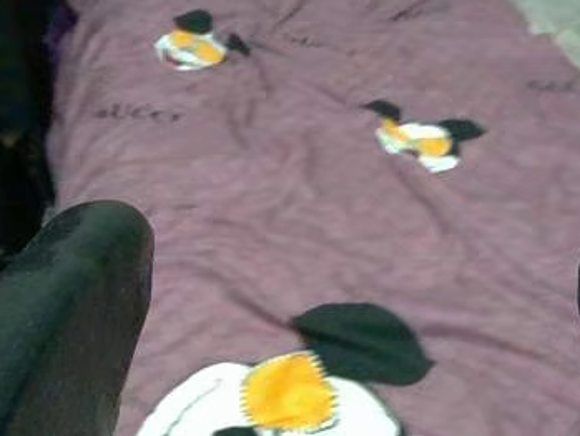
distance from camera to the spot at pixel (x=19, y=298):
7.1 centimeters.
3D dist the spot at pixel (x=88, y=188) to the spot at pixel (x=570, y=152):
50.8 centimeters.
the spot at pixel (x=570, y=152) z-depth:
72.4 centimeters.
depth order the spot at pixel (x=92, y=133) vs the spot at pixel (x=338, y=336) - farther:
The spot at pixel (x=92, y=133).
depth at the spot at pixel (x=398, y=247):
60.4 centimeters.
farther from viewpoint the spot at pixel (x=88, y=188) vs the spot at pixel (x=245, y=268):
The spot at pixel (x=88, y=188).
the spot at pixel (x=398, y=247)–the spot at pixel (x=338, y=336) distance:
11.8 centimeters.
